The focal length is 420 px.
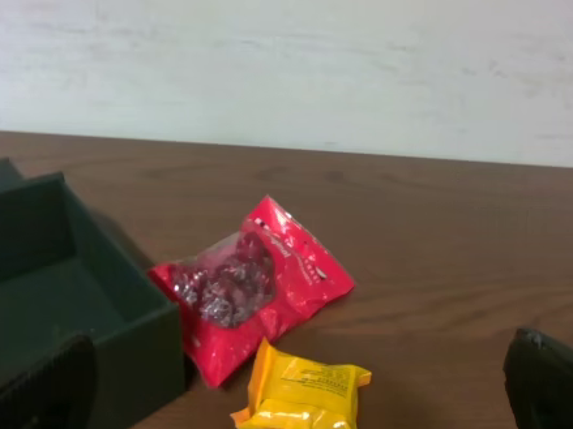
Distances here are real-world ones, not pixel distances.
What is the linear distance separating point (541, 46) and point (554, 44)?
0.72 inches

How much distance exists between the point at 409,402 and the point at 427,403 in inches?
0.49

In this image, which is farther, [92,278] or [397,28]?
[397,28]

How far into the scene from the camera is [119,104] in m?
0.58

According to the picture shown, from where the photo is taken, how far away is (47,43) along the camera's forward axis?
54.2 cm

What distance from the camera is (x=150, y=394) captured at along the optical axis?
249 millimetres

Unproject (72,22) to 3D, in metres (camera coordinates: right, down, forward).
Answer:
(-0.268, -0.240, 0.529)

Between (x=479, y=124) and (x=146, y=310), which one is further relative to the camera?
(x=479, y=124)

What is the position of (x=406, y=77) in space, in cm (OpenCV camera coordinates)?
(16.4, -18.7, 57.0)

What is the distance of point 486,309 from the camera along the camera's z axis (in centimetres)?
36.0

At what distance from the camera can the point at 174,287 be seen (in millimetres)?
298

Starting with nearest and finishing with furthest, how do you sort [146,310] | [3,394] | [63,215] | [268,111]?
[3,394] < [146,310] < [63,215] < [268,111]

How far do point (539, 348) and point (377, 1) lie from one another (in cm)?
52.8

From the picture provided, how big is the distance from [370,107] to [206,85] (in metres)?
0.23

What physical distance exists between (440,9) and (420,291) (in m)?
0.37

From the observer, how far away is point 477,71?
0.57 meters

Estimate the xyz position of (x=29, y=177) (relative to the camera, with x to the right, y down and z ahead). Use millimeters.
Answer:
(-294, -42, 490)

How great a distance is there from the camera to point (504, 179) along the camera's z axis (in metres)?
0.60

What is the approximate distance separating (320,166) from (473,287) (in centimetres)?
26.7

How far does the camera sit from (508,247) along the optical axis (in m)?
0.45

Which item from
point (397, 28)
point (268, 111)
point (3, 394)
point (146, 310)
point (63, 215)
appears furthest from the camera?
point (268, 111)

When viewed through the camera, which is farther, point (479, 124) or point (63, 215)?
point (479, 124)

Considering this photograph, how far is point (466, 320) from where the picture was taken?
34.7 centimetres
